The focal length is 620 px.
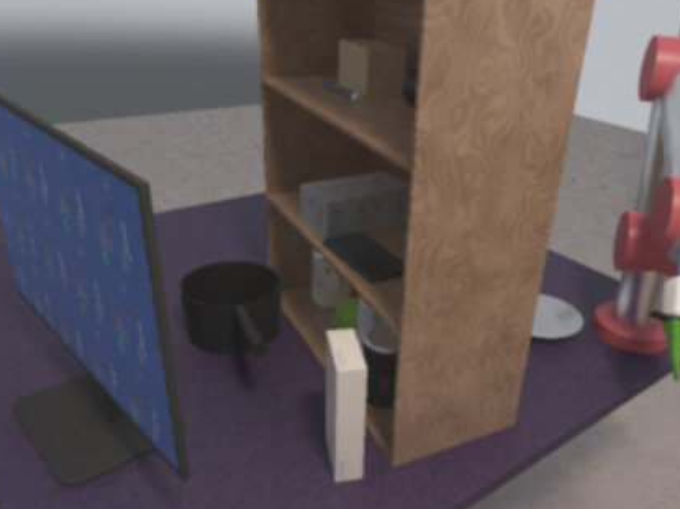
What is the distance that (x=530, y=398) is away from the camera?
0.956 m

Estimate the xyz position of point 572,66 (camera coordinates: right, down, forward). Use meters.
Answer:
(0.256, -0.207, 0.673)

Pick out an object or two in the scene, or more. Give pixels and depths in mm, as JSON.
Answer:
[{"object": "monitor", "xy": [84, 292], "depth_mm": 758}, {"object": "box", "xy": [354, 203], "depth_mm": 983}, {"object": "can", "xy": [380, 365], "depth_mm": 886}]

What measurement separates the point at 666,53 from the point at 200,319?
88.6cm

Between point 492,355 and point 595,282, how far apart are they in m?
0.630

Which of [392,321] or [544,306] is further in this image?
[544,306]

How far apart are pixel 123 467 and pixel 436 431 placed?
1.367ft

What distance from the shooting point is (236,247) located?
145.3 centimetres

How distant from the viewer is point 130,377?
71.7 cm

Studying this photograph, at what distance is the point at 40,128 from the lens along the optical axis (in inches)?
27.73

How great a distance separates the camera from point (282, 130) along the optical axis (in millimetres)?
1122

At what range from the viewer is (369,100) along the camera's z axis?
3.091 ft

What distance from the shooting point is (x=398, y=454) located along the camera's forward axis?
81.7 cm

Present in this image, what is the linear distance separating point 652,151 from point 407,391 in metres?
0.628

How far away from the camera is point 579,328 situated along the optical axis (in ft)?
3.639

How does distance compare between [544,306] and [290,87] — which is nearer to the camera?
[290,87]

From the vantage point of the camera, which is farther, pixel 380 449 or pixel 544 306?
pixel 544 306

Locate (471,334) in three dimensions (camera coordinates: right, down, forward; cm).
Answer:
(16.9, 10.3, 78.0)
